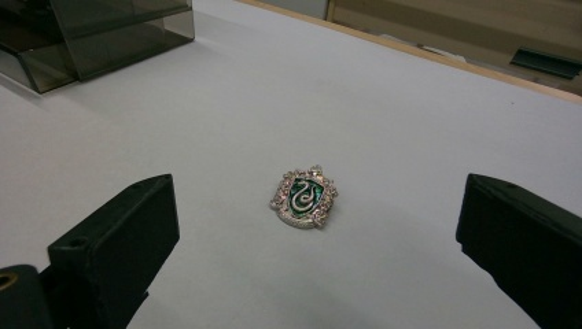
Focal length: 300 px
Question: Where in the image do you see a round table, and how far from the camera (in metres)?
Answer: can't see any round table

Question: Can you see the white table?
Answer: yep

